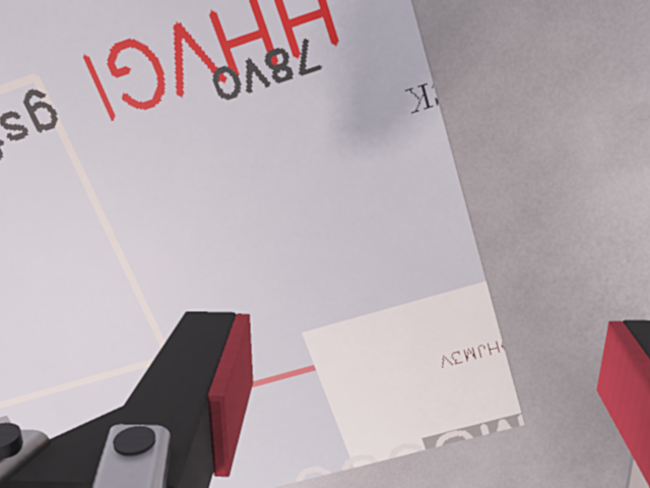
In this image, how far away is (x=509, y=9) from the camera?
142 mm

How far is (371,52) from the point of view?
0.478 ft

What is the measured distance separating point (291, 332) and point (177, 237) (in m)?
0.037

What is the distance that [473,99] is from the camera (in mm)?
149

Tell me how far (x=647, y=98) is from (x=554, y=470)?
101 mm

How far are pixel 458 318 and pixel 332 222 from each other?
0.040 meters

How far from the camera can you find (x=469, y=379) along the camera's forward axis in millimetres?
175

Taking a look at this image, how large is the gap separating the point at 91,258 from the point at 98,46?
5.0 cm

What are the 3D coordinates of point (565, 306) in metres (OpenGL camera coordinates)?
(0.059, -0.015, -0.167)

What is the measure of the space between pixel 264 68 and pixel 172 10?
0.073ft

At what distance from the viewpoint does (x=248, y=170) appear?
0.156 metres

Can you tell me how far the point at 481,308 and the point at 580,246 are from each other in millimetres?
27

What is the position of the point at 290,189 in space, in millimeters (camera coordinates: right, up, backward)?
(-8, 12, -158)

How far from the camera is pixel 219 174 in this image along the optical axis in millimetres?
157

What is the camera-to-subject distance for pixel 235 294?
0.552 ft

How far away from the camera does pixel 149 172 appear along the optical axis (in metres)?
0.157

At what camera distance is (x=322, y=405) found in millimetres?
179

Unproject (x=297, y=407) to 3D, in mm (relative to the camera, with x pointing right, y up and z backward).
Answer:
(-7, -43, -180)
